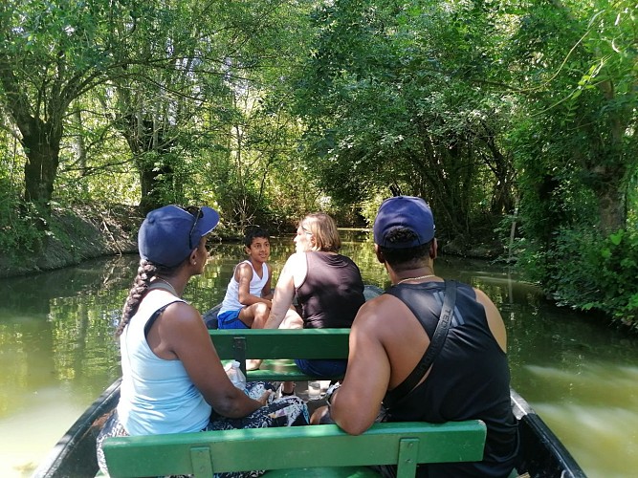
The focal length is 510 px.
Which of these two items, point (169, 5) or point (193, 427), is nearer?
point (193, 427)

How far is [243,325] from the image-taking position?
4203mm

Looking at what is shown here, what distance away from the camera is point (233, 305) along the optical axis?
4336mm

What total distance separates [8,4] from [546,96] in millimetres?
7282

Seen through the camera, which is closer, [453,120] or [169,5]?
[169,5]

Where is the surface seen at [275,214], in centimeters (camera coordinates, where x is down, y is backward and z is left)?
(-122, -2538, 220)

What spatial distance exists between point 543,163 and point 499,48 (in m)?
2.03

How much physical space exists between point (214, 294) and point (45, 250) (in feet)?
17.9

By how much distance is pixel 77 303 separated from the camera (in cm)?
891

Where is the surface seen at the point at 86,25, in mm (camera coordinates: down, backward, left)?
(-2523, -6004, 2744)

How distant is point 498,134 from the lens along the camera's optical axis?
14.2m

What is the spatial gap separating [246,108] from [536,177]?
12297 mm

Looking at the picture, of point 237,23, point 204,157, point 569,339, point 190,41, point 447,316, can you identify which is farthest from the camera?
point 204,157

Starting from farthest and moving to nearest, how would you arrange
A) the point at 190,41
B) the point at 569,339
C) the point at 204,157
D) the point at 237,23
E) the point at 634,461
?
1. the point at 204,157
2. the point at 237,23
3. the point at 190,41
4. the point at 569,339
5. the point at 634,461

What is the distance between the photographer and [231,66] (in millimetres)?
11430

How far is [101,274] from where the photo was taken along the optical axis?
12.3 m

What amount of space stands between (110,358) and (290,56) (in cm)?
839

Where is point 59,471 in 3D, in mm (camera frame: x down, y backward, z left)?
(1009, -2203, 1123)

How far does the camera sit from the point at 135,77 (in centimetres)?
998

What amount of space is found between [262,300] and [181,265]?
234 centimetres

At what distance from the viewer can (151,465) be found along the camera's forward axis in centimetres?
162

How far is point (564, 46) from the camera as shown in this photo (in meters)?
6.17

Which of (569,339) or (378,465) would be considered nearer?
(378,465)
